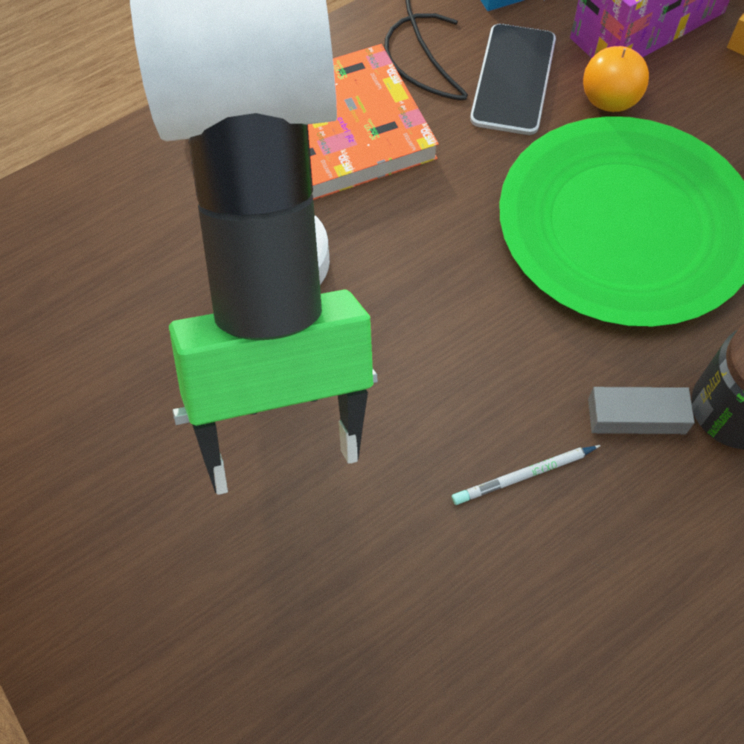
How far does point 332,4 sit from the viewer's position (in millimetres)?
2018

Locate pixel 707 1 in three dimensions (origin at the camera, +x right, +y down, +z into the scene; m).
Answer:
(0.363, -0.400, 0.966)

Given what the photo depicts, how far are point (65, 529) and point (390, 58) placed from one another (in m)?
0.594

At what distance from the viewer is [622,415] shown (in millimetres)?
757

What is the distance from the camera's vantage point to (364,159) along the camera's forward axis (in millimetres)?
890

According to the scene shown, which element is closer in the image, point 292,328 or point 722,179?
point 292,328

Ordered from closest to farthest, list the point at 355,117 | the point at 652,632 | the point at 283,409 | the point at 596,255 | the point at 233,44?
the point at 233,44, the point at 652,632, the point at 283,409, the point at 596,255, the point at 355,117

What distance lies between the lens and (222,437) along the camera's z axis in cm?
78.0

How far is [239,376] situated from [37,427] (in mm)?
394

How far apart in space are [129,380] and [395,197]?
31.6 centimetres

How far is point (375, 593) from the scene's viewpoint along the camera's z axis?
71.6cm

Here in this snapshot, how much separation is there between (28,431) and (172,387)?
13.0cm

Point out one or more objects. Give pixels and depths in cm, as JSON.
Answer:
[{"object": "block", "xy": [640, 410], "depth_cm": 75.9}, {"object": "pen", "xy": [521, 475], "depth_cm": 75.1}]

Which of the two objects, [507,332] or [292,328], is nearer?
[292,328]

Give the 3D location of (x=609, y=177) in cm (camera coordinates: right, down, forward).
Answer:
(23.9, -19.5, 89.8)

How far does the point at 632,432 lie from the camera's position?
0.774m

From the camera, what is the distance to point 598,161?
35.66 inches

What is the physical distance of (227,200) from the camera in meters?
0.420
